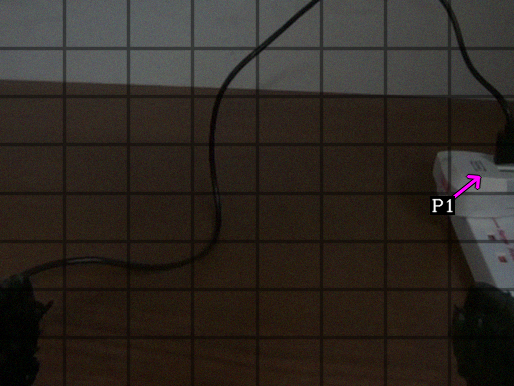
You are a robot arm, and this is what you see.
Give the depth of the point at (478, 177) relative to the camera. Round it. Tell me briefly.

It's about 14 inches away.

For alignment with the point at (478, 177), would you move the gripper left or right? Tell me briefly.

From what I can see, right.

